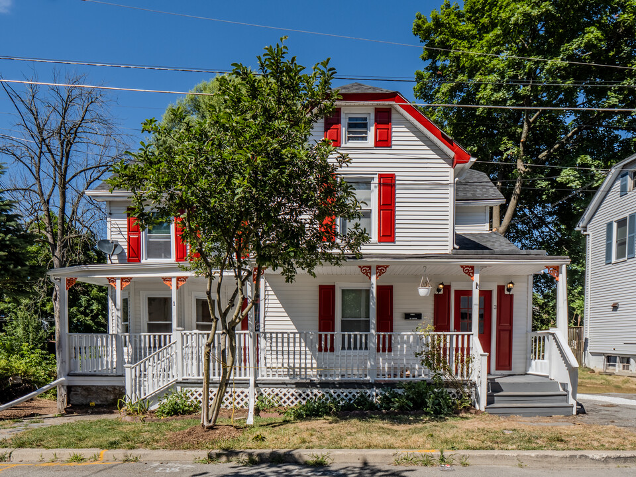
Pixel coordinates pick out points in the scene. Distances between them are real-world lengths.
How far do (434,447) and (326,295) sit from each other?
603cm

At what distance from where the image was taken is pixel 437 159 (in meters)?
12.5

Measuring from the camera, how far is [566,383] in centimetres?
1087

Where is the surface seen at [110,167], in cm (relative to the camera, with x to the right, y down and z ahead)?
(-710, -241, 1628)

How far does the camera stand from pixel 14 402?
10.8 metres

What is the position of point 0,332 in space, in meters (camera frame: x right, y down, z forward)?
(-13.11, 3.88, 19.69)

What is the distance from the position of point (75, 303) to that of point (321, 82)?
16.1 m

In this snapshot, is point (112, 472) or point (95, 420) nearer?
point (112, 472)

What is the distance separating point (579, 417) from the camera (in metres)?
10.3

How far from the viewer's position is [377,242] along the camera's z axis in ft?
40.4

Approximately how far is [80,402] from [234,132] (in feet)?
29.5

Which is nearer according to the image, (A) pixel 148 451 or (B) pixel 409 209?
(A) pixel 148 451

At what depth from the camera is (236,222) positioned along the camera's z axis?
814 centimetres

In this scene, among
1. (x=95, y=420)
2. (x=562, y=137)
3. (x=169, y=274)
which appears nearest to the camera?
(x=95, y=420)

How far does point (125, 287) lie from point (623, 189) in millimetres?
19670

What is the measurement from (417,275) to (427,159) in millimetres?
3185

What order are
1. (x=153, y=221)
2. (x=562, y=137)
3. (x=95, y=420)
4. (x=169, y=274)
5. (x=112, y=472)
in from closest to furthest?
(x=112, y=472) < (x=153, y=221) < (x=95, y=420) < (x=169, y=274) < (x=562, y=137)

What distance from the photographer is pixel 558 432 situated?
846cm

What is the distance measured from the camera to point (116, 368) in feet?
40.3

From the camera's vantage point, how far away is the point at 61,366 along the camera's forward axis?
1216 cm

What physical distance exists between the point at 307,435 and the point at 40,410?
25.7 ft

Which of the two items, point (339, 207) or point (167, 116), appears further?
point (167, 116)

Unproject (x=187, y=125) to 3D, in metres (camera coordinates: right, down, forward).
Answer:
(-2.30, -1.98, 8.36)
